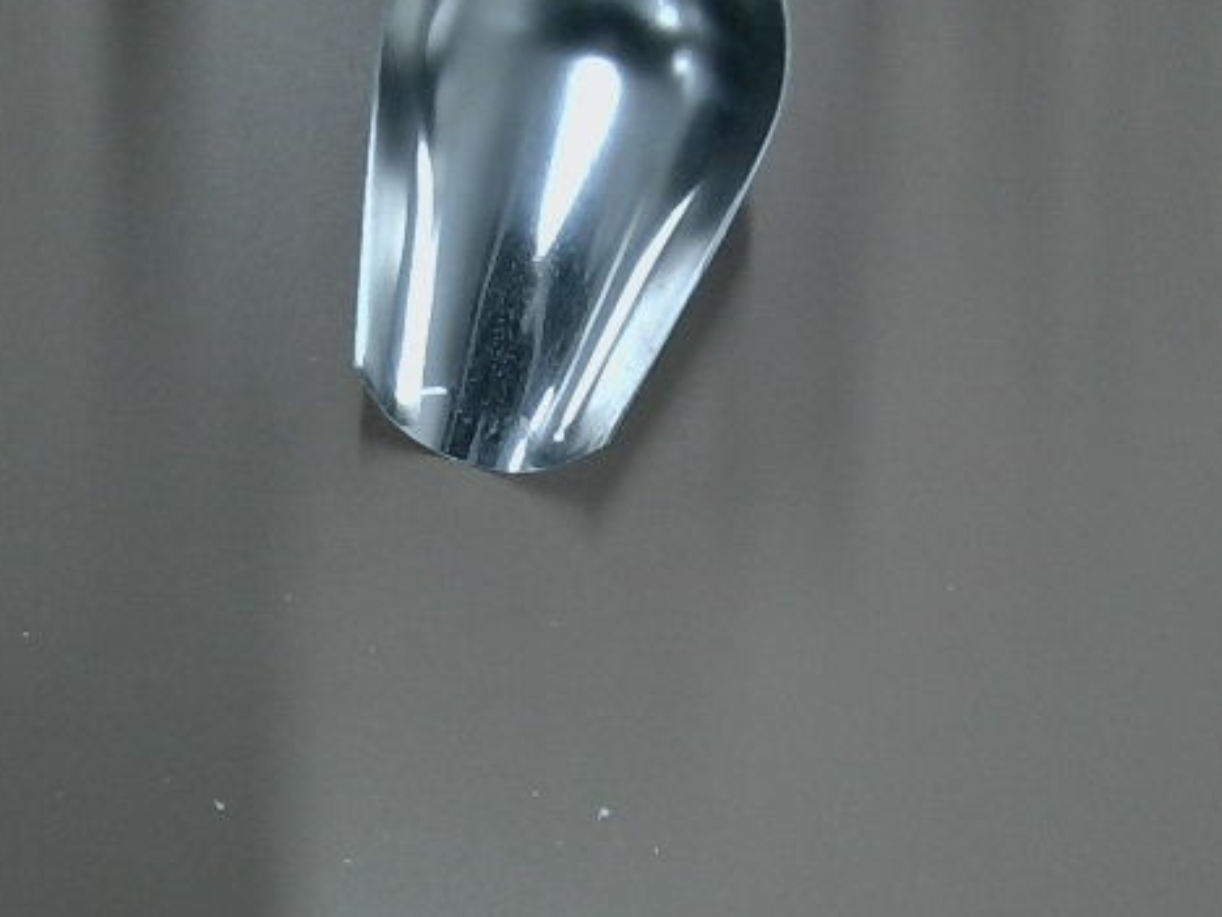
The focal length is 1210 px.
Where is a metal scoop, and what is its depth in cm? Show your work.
Location: (570, 134)
Opposite edges: (367, 209), (724, 234)
Apparent size = √((724 − 367)² + (234 − 209)²) = 358 px
Real size ≈ 8.9 cm
Depth = focal length × real size / apparent size = 1210 × 8.9 / 358 = 30.1 cm
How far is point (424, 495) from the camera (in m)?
0.327
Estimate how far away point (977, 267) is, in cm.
33.2
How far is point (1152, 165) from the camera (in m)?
0.335
